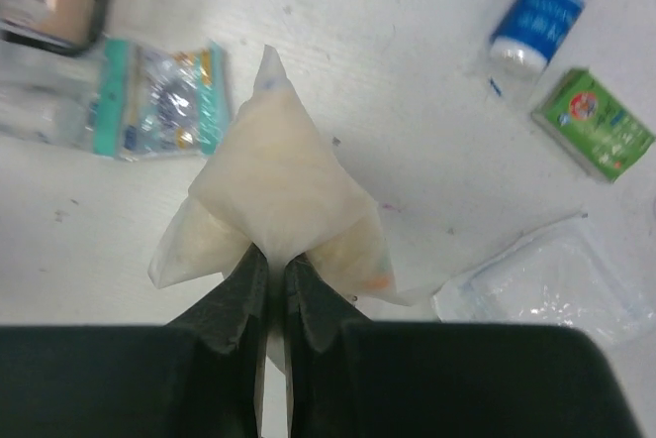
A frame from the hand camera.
Which is nearest the camera out of the white soft packet at (276, 197) and the green box?
(A) the green box (B) the white soft packet
B
Report the longest visible dimension of the green box.
(A) 6.0 centimeters (B) 1.7 centimeters (C) 2.5 centimeters (D) 3.9 centimeters
A
